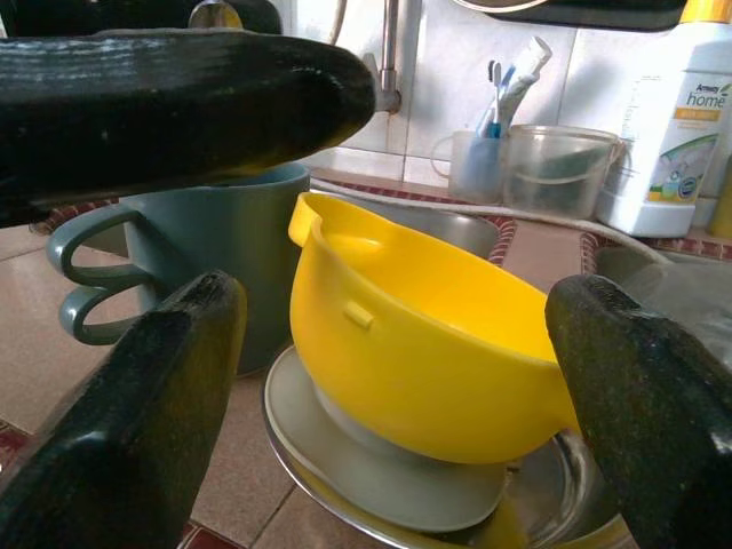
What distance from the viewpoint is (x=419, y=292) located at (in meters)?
0.21

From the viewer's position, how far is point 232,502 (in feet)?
0.53

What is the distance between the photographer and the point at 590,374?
8.3 cm

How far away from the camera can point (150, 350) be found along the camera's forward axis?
6.3cm

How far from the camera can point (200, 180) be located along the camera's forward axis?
0.277 feet

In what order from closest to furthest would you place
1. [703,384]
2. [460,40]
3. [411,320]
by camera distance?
1. [703,384]
2. [411,320]
3. [460,40]

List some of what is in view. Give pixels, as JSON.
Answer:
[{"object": "blue-grey mug", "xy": [216, 262]}]

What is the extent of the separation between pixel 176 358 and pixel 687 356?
0.07 meters

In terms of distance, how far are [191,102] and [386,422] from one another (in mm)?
98

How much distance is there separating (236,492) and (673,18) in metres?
0.59

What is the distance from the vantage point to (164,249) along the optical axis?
18.6 cm

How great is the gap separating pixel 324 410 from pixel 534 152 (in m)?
0.42

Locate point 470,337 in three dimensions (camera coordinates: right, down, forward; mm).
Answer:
(26, 17, 115)

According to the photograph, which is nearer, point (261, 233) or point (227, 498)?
point (227, 498)

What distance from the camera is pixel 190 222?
182 millimetres

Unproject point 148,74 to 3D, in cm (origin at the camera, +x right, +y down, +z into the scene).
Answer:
(-3.4, -3.0, 7.1)

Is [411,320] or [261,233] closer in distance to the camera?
[411,320]

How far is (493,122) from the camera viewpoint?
532 mm
